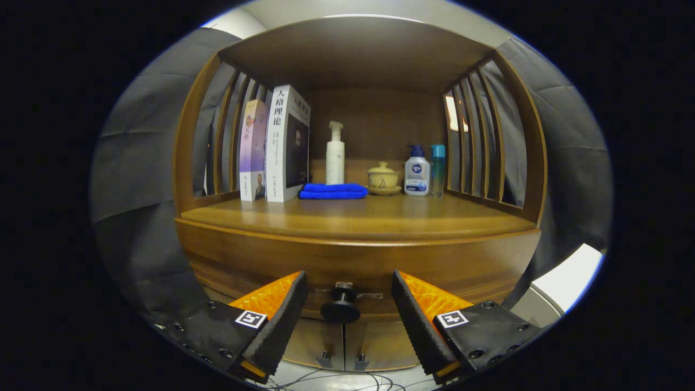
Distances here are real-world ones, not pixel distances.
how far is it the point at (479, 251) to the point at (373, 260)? approximately 11.0 centimetres
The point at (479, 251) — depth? approximately 13.6 centimetres
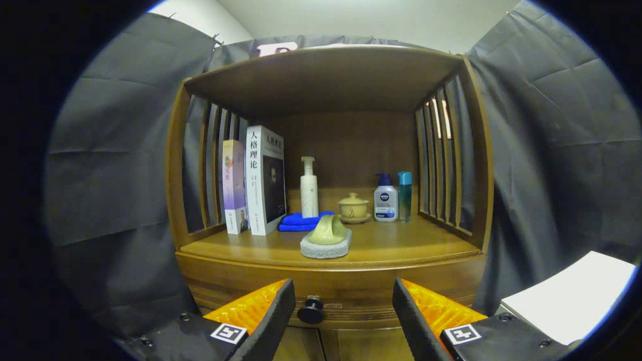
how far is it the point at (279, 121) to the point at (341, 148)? approximately 22.8 centimetres
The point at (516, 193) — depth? approximately 62.3 centimetres
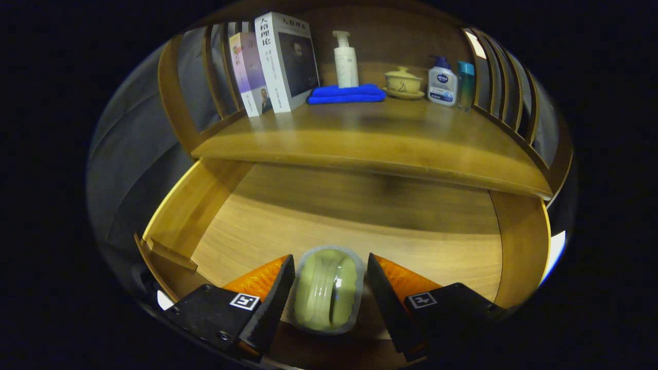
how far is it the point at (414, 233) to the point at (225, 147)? approximately 27.7 centimetres
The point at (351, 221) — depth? approximately 20.9 centimetres
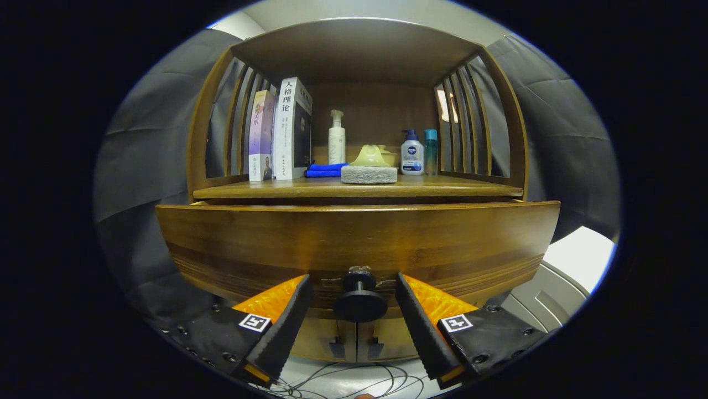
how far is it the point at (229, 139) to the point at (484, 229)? approximately 44.7 centimetres
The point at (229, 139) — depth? approximately 27.7 centimetres
